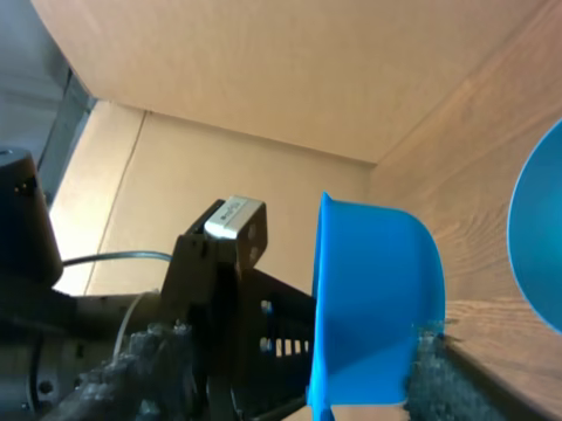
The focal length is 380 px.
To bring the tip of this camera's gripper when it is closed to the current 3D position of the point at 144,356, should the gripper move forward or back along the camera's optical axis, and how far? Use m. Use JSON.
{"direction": "back", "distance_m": 0.020}

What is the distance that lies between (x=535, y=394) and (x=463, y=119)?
16.03 inches

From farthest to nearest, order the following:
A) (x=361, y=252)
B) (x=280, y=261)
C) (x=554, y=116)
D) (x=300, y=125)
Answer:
(x=280, y=261), (x=300, y=125), (x=554, y=116), (x=361, y=252)

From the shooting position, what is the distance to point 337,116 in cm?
76.6

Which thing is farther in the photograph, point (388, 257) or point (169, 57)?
point (169, 57)

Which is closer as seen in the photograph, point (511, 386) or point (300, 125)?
point (511, 386)

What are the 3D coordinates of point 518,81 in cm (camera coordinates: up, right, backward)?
(16.9, 31.0, -47.6)

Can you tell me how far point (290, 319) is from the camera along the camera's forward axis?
19.4cm

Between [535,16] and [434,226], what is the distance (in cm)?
33.2

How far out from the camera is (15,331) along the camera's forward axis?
0.168 meters

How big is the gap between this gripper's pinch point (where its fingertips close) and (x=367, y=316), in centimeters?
3.5

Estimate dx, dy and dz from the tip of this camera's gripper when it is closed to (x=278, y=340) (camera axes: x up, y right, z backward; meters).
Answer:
(-0.032, -0.006, -0.100)

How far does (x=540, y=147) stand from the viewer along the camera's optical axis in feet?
0.950

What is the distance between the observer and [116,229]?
836 millimetres

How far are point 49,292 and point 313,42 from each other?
0.535 meters

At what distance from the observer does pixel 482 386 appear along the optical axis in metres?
0.062

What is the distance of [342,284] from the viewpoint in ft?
0.408

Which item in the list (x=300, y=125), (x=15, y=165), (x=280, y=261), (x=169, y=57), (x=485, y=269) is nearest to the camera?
(x=15, y=165)

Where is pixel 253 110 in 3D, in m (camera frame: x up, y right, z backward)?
(0.207, -0.056, -0.790)

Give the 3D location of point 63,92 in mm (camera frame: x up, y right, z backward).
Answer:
(886, -1631, -2921)

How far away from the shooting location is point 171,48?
654 millimetres

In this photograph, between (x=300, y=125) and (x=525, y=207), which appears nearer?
(x=525, y=207)

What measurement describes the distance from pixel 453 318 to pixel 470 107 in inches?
12.92

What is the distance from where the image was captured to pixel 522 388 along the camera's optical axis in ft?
1.292

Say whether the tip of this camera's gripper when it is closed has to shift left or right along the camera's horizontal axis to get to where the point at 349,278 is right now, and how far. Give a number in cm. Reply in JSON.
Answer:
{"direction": "right", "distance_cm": 1.8}

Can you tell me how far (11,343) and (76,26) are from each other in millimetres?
638

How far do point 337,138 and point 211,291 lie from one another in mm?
721
